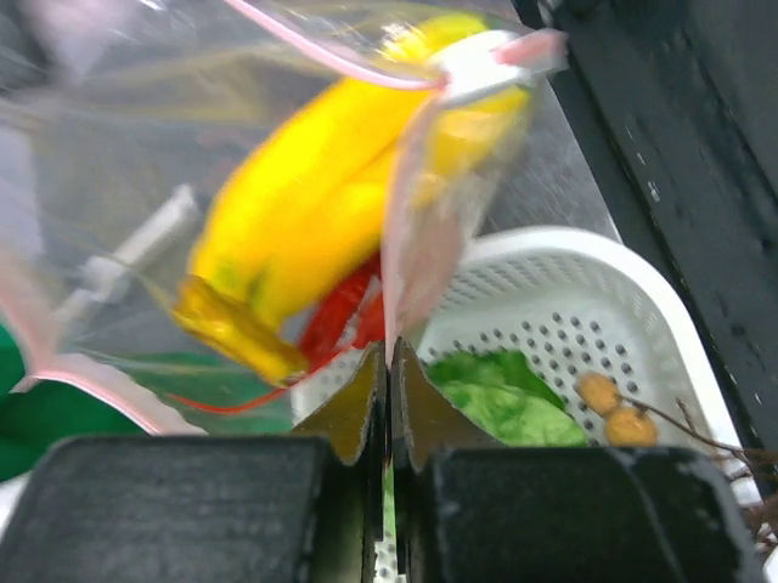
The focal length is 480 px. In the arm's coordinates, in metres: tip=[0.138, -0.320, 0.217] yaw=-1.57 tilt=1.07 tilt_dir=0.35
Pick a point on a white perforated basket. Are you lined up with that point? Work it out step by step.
White perforated basket: pixel (561, 294)
Spot straight below the gripper: (555, 342)
Error right in the picture ≈ 0.006 m
Error up in the picture ≈ 0.031 m
Picture right, in the arm's axes = (cos(yaw), sin(yaw)) = (cos(-1.57), sin(-1.57)) = (0.001, -1.000)
Picture up, in the arm's axes = (-sin(yaw), cos(yaw)) = (1.000, 0.001)
Move = error right × picture right + error up × picture up = 0.006 × (0.001, -1.000) + 0.031 × (1.000, 0.001) = (0.031, -0.006) m
Goal = tip + move = (0.138, -0.320) + (0.031, -0.006) = (0.169, -0.326) m
Distance to move = √(0.031² + (-0.006)²) = 0.032 m
Lined up (within 0.02 m)? 0.032 ≥ 0.02, so no
